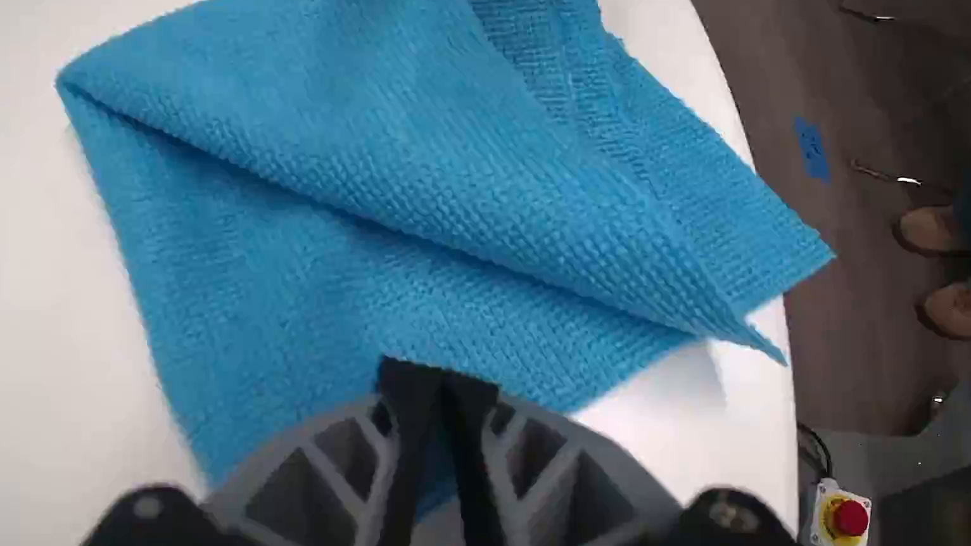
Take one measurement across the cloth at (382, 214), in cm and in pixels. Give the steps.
True span: about 14.2 cm
Opposite edges: (137, 300), (686, 108)
Apparent span = sqrt((686 - 137)^2 + (300 - 108)^2) = 582 px
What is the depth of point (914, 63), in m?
1.296
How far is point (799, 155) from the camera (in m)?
1.127
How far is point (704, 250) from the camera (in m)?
0.139
